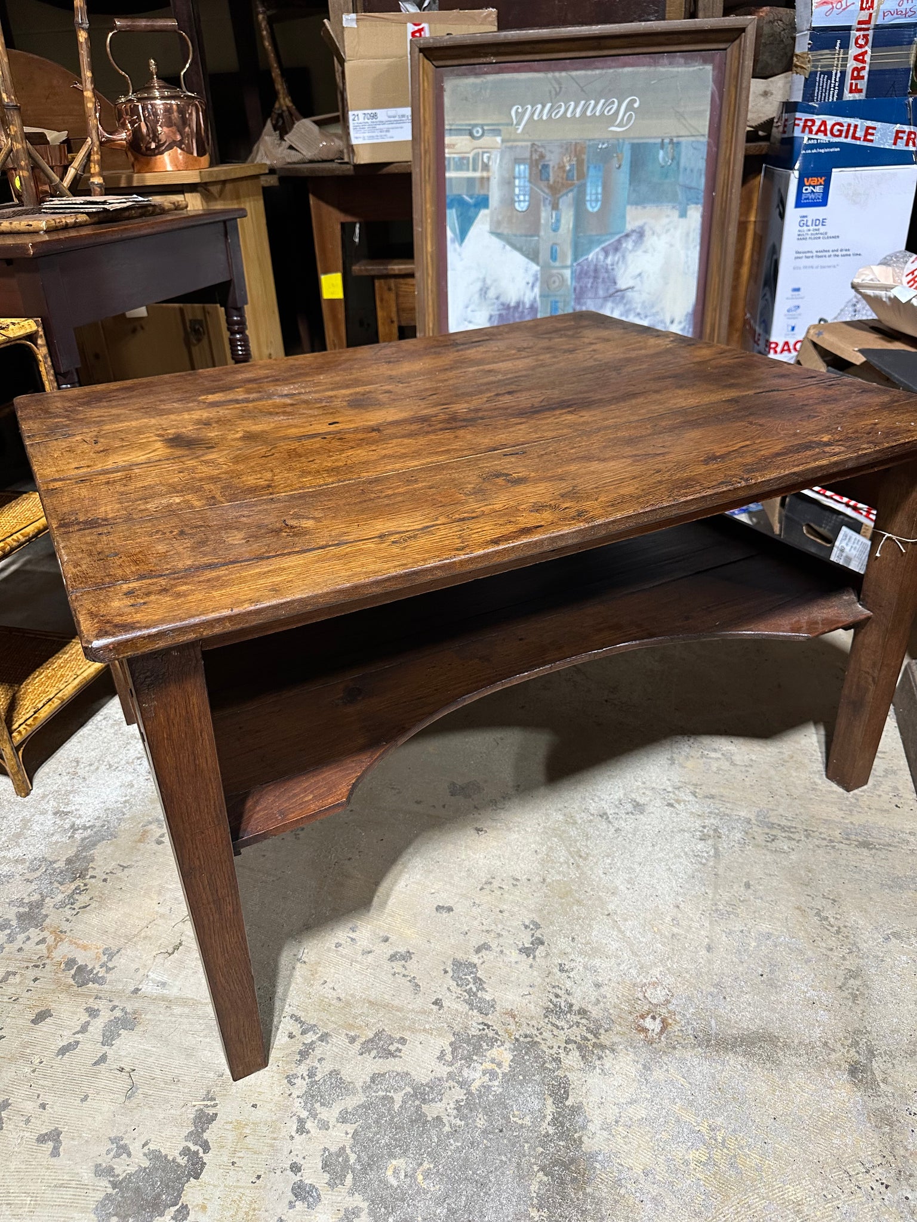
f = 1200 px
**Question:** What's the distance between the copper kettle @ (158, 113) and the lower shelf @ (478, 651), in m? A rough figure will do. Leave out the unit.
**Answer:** 1.5

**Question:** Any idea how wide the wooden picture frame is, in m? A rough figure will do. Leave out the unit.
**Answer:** 0.7

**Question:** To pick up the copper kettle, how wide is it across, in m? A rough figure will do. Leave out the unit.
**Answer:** 0.2

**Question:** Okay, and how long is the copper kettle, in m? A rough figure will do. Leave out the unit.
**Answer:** 0.3

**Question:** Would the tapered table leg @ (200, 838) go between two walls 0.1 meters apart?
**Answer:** Yes.

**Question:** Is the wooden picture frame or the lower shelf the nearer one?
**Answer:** lower shelf

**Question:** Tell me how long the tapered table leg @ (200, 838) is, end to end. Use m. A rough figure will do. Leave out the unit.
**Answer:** 0.5

